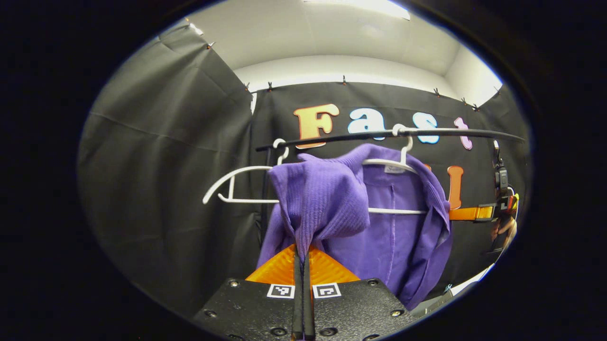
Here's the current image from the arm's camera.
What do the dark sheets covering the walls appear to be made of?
Black fabric
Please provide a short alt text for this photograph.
A robotic gripper holds part of a purple garment hanging on a white hanger in front of a black backdrop with colourful letters.
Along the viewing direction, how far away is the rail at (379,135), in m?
0.276 m
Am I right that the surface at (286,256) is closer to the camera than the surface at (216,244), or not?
yes
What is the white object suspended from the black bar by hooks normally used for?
It is normally used for hanging clothes.
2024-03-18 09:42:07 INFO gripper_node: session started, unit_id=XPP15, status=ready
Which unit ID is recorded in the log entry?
XPP15
